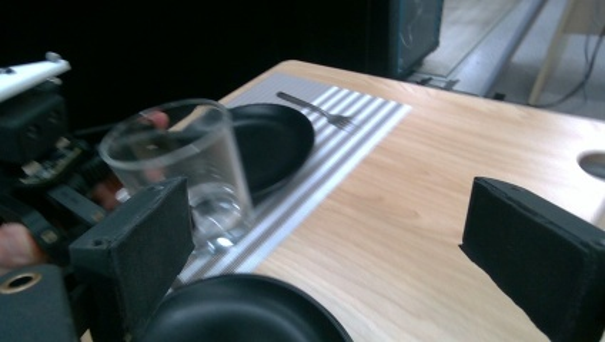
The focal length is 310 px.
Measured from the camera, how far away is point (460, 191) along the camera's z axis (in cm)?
33.3

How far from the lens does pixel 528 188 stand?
1.052 ft

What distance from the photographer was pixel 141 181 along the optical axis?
20.1 cm

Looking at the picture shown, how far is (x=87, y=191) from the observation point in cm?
20.9

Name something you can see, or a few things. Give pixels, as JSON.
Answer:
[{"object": "glass", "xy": [180, 163]}]

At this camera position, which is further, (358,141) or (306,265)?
(358,141)

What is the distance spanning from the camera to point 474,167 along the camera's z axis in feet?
1.163

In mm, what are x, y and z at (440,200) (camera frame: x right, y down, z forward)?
(148, 31, 329)

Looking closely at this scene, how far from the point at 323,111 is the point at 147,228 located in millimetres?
445

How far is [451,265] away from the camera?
0.899 ft

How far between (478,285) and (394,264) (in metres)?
0.069

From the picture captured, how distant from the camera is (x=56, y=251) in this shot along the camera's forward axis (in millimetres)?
164

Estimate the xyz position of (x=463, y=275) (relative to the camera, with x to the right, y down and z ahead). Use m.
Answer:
(0.140, 0.091, 0.266)

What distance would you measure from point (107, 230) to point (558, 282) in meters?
0.089

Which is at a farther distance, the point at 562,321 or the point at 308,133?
the point at 308,133

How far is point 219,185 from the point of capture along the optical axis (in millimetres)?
234

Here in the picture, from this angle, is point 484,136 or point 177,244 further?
point 484,136

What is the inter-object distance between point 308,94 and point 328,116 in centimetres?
8.3
